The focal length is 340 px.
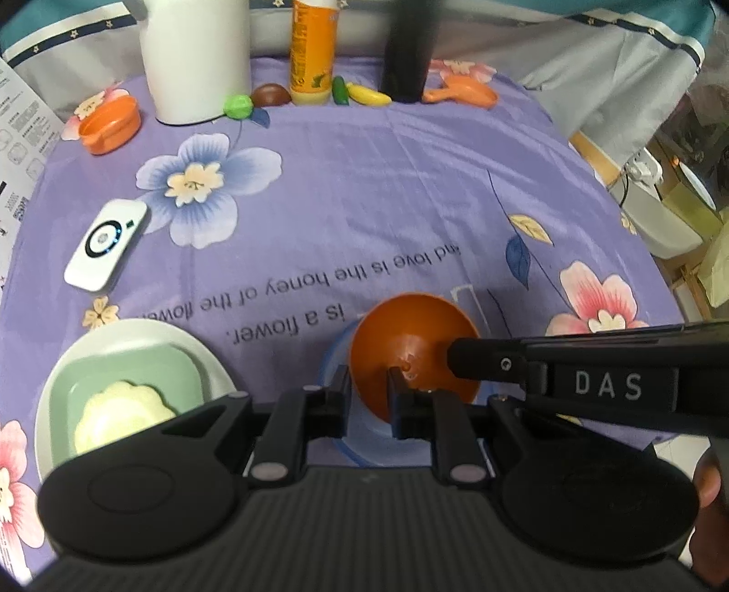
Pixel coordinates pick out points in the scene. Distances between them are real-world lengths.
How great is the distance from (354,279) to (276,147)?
18.8 centimetres

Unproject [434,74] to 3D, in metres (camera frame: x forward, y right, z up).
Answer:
(0.486, 0.116, 0.373)

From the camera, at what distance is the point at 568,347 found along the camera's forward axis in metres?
0.083

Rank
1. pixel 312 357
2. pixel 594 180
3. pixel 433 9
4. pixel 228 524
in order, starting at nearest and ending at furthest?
pixel 228 524 → pixel 312 357 → pixel 433 9 → pixel 594 180

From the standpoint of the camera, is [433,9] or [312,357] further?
[433,9]

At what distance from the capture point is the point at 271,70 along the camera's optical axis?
420mm

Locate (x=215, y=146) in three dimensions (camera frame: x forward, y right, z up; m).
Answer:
(0.332, -0.172, 0.165)

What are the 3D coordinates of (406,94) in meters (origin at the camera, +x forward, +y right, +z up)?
(0.414, 0.055, 0.276)

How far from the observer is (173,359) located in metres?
0.198

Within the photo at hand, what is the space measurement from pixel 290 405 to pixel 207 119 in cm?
40.6

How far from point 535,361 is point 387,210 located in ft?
0.790

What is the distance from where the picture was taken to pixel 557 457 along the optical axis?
0.059 metres

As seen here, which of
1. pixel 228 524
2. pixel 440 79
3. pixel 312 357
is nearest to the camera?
pixel 228 524

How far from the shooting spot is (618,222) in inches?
14.61

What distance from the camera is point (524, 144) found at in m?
0.413

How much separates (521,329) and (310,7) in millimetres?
390

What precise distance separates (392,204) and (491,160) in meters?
0.162

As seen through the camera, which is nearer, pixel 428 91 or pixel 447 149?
pixel 447 149

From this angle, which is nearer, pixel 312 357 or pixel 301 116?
pixel 312 357

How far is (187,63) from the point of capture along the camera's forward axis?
0.281 metres

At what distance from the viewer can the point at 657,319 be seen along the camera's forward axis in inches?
11.73

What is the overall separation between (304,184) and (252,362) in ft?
0.591

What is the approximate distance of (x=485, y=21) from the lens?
365 mm
